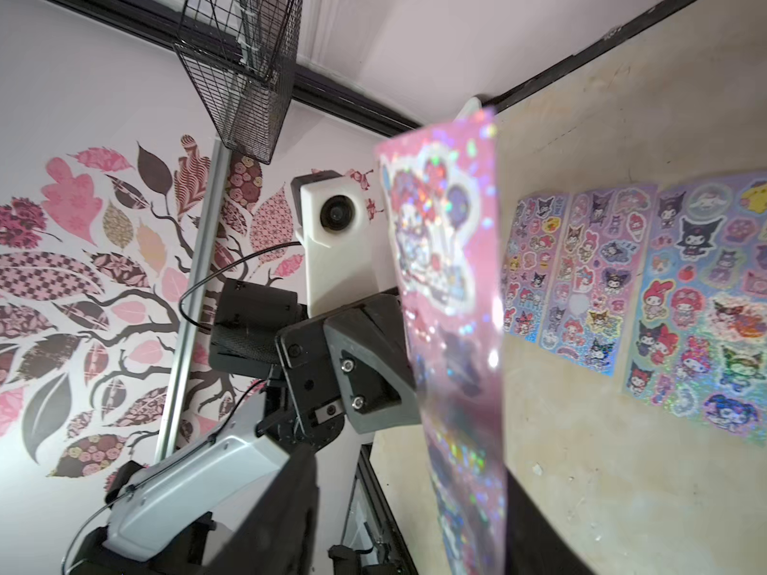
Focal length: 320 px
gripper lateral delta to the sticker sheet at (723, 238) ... 9.4 in right.
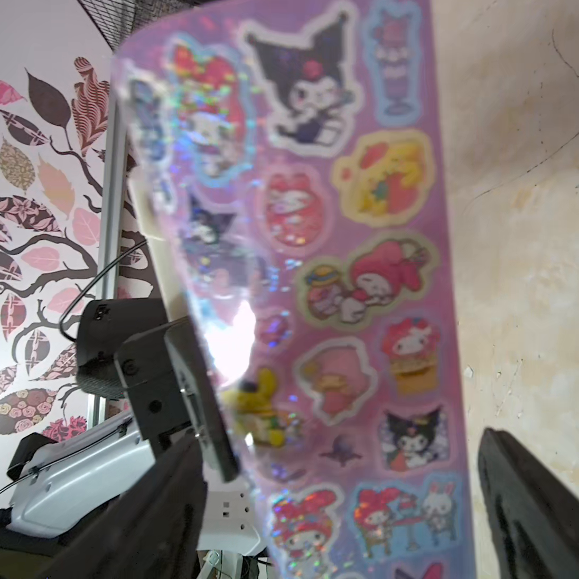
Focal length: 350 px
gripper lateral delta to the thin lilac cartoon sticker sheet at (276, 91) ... 0.5 in left.
